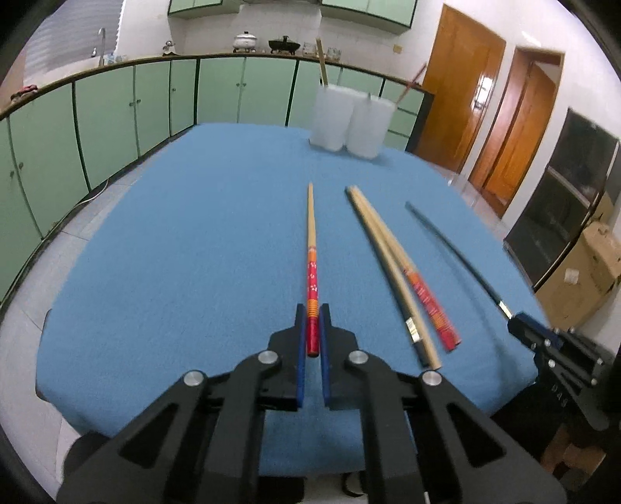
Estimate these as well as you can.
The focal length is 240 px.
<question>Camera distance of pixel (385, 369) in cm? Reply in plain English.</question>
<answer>Pixel (385, 369) has a depth from the camera of 6.8 centimeters.</answer>
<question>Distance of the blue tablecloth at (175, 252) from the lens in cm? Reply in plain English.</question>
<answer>By my estimate, the blue tablecloth at (175, 252) is 18.8 centimeters from the camera.</answer>
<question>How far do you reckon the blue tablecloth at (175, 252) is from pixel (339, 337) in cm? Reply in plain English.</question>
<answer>The distance separating the blue tablecloth at (175, 252) and pixel (339, 337) is roughly 16.7 centimeters.</answer>
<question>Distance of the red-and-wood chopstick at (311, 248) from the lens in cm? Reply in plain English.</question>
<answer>The red-and-wood chopstick at (311, 248) lies at roughly 19.3 centimeters from the camera.</answer>
